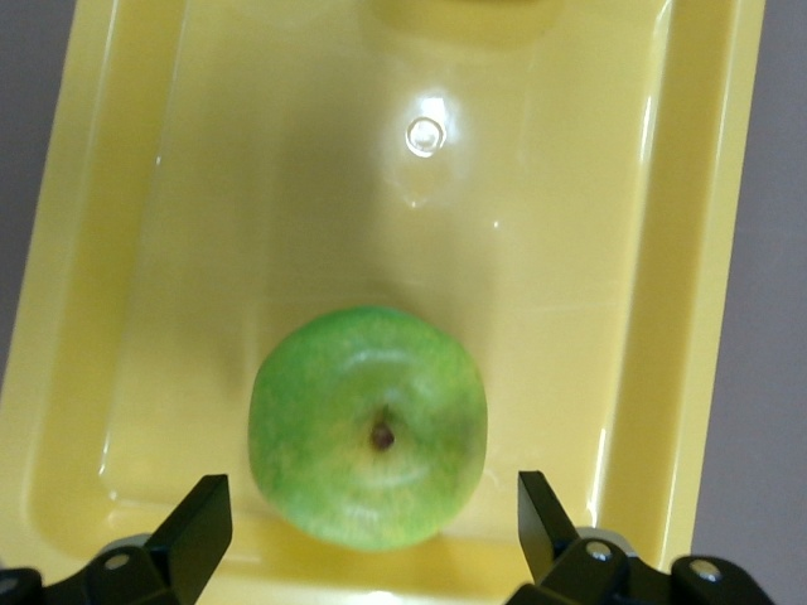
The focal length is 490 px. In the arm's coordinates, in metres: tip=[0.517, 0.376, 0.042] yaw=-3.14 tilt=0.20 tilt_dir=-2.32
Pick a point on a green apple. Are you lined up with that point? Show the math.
Green apple: at (368, 412)
Spot straight below the gripper: (374, 482)
Gap right in the image ≈ -0.003 m
Gap up in the image ≈ 0.028 m
Image right, in the arm's axes = (cos(yaw), sin(yaw)) = (cos(-3.14), sin(-3.14)) = (-1.000, -0.002)
Image up, in the arm's axes = (-sin(yaw), cos(yaw)) = (0.002, -1.000)
Move = gap right × image right + gap up × image up = -0.003 × (-1.000, -0.002) + 0.028 × (0.002, -1.000) = (0.003, -0.028) m
Target = tip + move = (0.517, 0.376) + (0.003, -0.028) = (0.520, 0.348) m
Length of the move = √(0.003² + (-0.028)²) = 0.028 m
Lined up (within 0.02 m)? 0.028 ≥ 0.02, so no
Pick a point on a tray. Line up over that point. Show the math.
Tray: at (508, 170)
Spot straight below the gripper: (374, 482)
Gap right in the image ≈ 0.064 m
Gap up in the image ≈ 0.119 m
Image right, in the arm's axes = (cos(yaw), sin(yaw)) = (cos(-3.14), sin(-3.14)) = (-1.000, -0.002)
Image up, in the arm's axes = (-sin(yaw), cos(yaw)) = (0.002, -1.000)
Move = gap right × image right + gap up × image up = 0.064 × (-1.000, -0.002) + 0.119 × (0.002, -1.000) = (-0.064, -0.119) m
Target = tip + move = (0.517, 0.376) + (-0.064, -0.119) = (0.453, 0.257) m
Length of the move = √((-0.064)² + (-0.119)²) = 0.135 m
Lined up before moving (within 0.02 m)? 0.135 ≥ 0.02, so no
